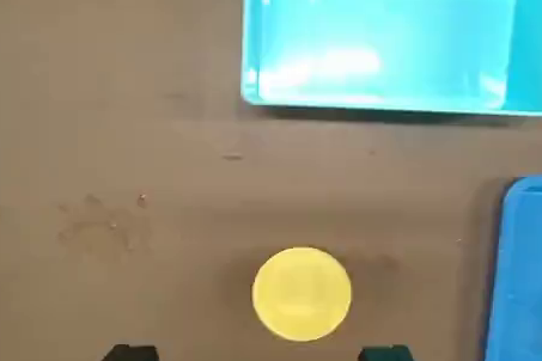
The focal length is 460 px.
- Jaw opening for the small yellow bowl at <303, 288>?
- Best guess: 11.9 centimetres.
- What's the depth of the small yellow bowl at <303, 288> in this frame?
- Approximately 57.4 centimetres.
